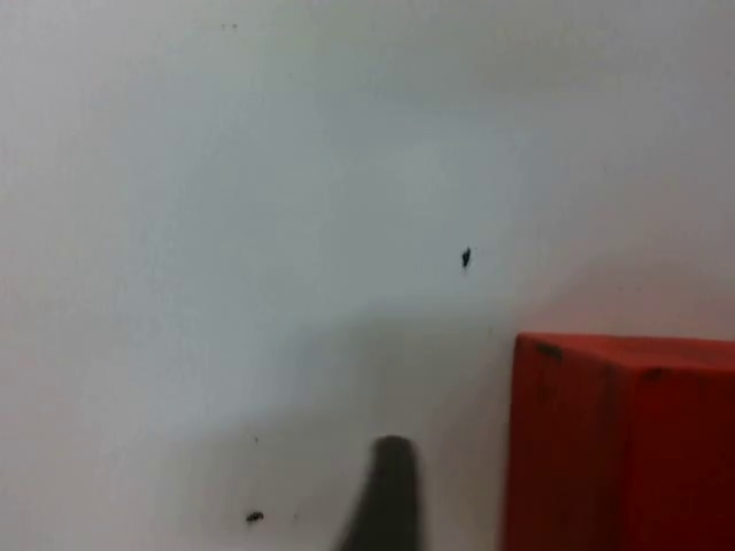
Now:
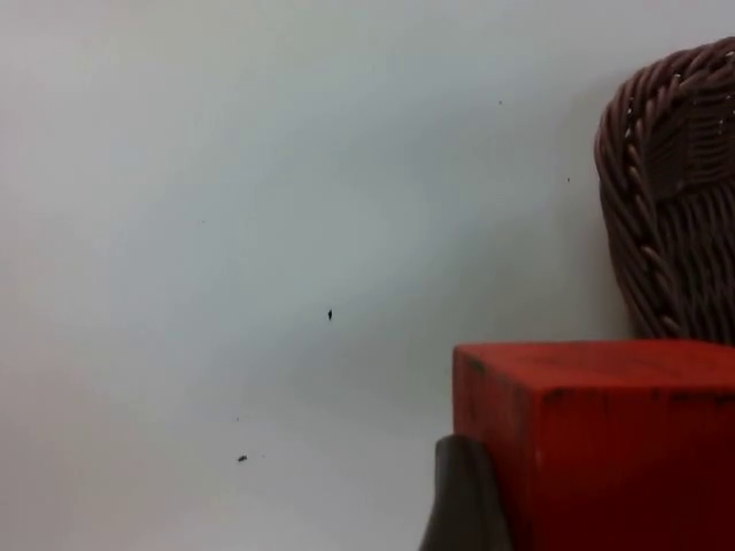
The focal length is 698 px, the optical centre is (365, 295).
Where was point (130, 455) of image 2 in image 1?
[25, 497]
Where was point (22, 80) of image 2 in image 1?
out of view
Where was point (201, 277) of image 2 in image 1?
[211, 149]
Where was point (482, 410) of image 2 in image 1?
on the gripper
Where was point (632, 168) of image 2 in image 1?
out of view
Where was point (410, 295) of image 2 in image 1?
[631, 249]
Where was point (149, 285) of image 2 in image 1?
[100, 150]
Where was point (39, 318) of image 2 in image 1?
out of view
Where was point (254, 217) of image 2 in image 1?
[337, 36]
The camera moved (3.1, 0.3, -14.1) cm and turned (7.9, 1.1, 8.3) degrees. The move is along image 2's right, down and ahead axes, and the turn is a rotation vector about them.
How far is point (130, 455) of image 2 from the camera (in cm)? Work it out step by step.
Same point in image 1: (25, 497)
Lens distortion: small
Without the rotation = (25, 497) rotated by (-7.9, -1.1, -8.3) degrees = (31, 661)
Shift in y = 661 - 455 = 206 px
Pixels from centre = 661 - 295 = 366 px
Depth = (focal length × move down - pixels from centre × move ahead) / shift = (698 × 0.3 - 366 × (-14.1)) / 206 = (209.4 - (-5160.6)) / 206 = 5370 / 206 = 26.1 cm
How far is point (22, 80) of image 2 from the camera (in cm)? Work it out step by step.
Same point in image 1: out of view, so can't triangulate
Depth ≈ 27.0 cm
